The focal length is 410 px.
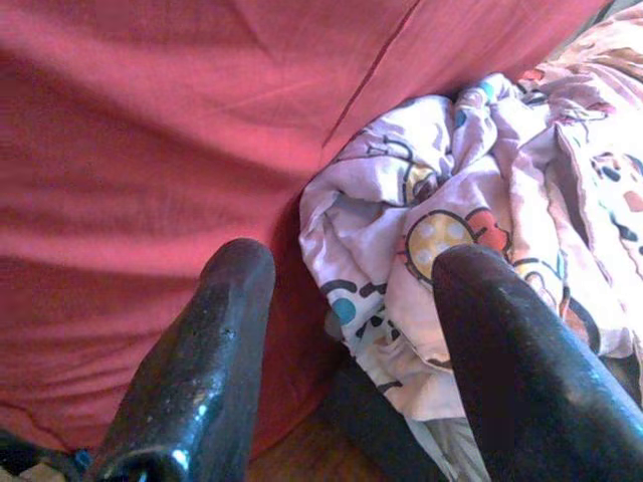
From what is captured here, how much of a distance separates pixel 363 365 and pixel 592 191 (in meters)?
0.283

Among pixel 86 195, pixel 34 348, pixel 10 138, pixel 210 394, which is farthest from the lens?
pixel 34 348

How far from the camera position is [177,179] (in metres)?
0.203

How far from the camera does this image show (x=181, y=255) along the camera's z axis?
0.862 feet

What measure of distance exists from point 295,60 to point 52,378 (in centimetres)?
27.4

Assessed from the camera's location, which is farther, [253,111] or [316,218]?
[316,218]

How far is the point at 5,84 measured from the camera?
121mm

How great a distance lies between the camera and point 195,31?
14.7 centimetres

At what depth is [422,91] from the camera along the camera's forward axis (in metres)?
0.446

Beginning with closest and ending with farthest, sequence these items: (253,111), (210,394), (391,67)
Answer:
(210,394), (253,111), (391,67)

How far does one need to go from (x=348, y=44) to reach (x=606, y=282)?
1.013ft

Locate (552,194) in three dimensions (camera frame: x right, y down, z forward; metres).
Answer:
(0.211, -0.043, 0.366)

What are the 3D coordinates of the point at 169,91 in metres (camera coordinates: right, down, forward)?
(-0.060, -0.059, 0.158)

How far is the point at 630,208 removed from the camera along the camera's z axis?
0.412 m

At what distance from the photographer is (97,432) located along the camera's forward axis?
38.3cm

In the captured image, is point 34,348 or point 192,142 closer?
point 192,142

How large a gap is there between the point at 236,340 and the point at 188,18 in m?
0.126

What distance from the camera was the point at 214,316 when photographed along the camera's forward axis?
0.218 ft

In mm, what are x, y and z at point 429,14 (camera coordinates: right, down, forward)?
(67, -143, 250)

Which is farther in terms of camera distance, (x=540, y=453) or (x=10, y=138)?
(x=10, y=138)

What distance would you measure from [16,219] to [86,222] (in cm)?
2.8

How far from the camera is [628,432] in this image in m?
0.052

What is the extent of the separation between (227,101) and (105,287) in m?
0.133
